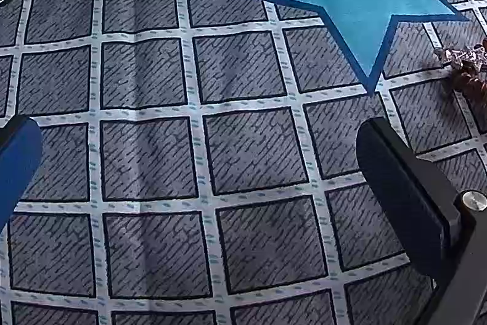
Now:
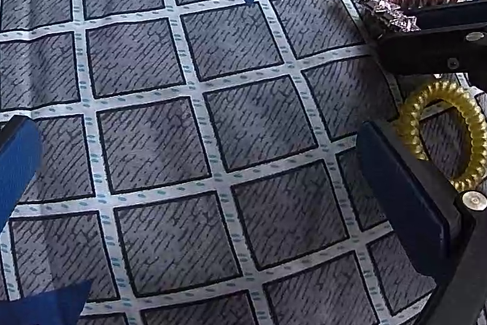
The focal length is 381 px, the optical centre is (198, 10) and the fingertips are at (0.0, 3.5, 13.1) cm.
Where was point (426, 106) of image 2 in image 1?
out of view
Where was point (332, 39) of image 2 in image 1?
[444, 135]
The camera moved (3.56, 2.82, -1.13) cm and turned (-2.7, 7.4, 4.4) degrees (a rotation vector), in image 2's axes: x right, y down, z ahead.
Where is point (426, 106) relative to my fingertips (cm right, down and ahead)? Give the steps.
In image 1: out of view, so can't triangulate
Estimated depth ≈ 14.9 cm
Right of the camera ≈ 10.5 cm
Down from the camera ≈ 4.4 cm
From the fingertips = (right, down, depth) - fingertips = (10.5, 4.4, 14.9) - (0.0, 3.5, 13.1) = (10.5, 0.9, 1.8) cm
Would the fingertips close on that exact spot? no
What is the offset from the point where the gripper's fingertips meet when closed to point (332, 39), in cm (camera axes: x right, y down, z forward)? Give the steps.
In image 1: (444, 135)
Lens distortion: too large to triangulate
Estimated depth ≈ 16.9 cm
Right of the camera ≈ 6.2 cm
Down from the camera ≈ 1.3 cm
From the fingertips = (right, down, depth) - fingertips = (6.2, 1.3, 16.9) - (0.0, 3.5, 13.1) = (6.2, -2.2, 3.8) cm
Would the fingertips close on that exact spot? no
